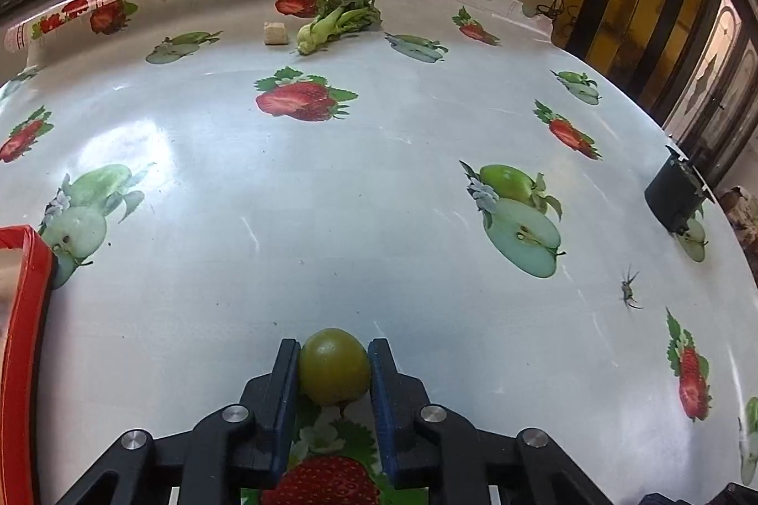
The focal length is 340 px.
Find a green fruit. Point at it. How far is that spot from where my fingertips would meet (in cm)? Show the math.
Where the fingertips would meet: pixel (332, 350), depth ~ 13.1 cm
Green fruit: pixel (333, 363), depth ~ 10.7 cm
Forward = object depth - fingertip depth = 10.7 - 13.1 = -2.4 cm
Right of the fingertips ~ 0.0 cm
Down from the fingertips ~ -0.1 cm
Straight-line distance = sqrt(forward**2 + right**2 + down**2) = sqrt((-2.4)**2 + 0.0**2 + (-0.1)**2) = 2.4 cm
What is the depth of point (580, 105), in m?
0.323
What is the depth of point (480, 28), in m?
0.411
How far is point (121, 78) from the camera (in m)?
0.255
